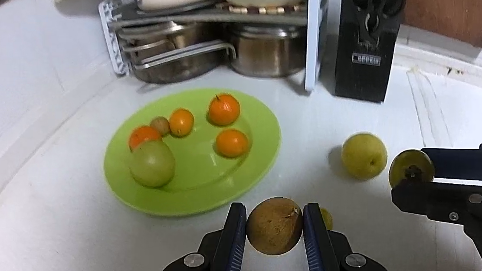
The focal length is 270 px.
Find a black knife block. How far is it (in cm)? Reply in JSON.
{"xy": [372, 5], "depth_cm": 29.5}
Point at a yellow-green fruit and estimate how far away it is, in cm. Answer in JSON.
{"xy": [411, 164], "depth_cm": 13.3}
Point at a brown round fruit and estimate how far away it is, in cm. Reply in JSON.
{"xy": [276, 223], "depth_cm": 11.0}
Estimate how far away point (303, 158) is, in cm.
30.8
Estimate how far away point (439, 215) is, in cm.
10.4
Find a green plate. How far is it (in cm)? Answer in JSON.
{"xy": [208, 180], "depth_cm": 27.7}
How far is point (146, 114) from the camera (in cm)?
35.2
